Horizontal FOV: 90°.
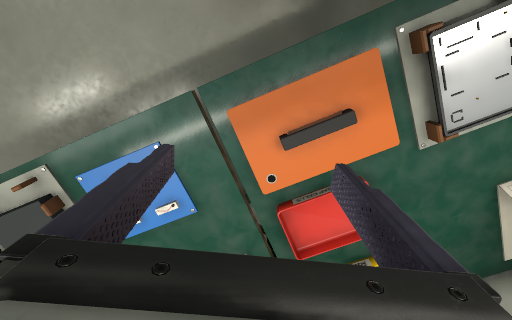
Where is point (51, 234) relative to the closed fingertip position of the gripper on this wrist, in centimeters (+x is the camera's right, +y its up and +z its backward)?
(-7.1, -2.0, 11.9)

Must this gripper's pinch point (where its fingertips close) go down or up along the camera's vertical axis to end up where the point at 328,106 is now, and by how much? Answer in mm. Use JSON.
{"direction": "up", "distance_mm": 91}

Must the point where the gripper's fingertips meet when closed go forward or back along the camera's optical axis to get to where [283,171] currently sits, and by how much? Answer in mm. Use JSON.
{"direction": "forward", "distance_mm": 232}

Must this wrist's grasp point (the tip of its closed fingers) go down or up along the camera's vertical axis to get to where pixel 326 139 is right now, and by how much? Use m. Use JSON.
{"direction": "up", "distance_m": 0.040}

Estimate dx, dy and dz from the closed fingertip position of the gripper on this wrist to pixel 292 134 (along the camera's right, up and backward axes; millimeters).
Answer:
(57, 46, -188)

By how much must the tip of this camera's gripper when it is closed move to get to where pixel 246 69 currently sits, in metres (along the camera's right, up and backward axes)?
(-0.014, 0.151, -0.199)

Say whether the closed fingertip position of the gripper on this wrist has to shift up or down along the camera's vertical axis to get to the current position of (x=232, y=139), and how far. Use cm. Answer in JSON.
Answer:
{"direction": "up", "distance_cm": 4.2}

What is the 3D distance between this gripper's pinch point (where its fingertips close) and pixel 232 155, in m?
0.252

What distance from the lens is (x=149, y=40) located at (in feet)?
3.718

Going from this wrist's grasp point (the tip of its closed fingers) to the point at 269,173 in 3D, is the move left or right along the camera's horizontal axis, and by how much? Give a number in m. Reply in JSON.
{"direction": "right", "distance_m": 0.024}

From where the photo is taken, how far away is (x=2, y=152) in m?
1.298

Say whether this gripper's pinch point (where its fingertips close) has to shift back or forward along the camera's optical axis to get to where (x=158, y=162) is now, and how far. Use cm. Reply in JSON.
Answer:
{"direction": "back", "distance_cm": 4.2}

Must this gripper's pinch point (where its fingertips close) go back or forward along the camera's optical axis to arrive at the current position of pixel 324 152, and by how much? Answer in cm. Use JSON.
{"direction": "forward", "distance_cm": 22.1}

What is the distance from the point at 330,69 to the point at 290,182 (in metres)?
0.193

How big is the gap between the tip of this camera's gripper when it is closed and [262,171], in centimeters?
23.2

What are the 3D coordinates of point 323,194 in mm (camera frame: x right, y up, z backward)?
(120, -61, -455)

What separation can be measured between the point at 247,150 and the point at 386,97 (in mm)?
235

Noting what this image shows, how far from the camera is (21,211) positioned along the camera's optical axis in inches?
17.63

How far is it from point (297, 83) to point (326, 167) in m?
0.150

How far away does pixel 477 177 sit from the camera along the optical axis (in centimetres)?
47.8
